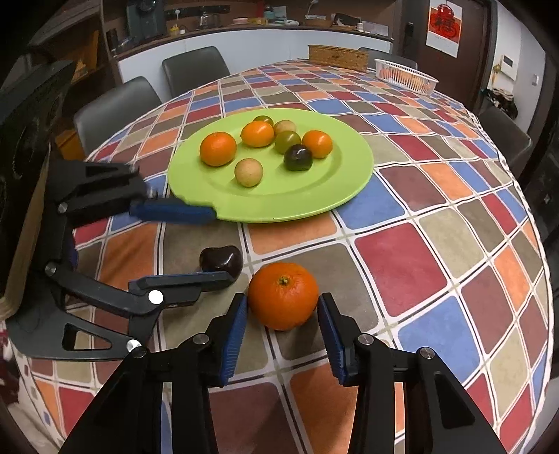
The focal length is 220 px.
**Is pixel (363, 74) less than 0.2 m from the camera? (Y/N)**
N

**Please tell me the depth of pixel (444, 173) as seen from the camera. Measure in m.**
0.225 m

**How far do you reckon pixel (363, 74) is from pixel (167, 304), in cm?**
90.9 cm

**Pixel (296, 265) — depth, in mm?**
123 mm

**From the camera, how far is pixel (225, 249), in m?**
0.138 m

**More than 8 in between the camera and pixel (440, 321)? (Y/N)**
N

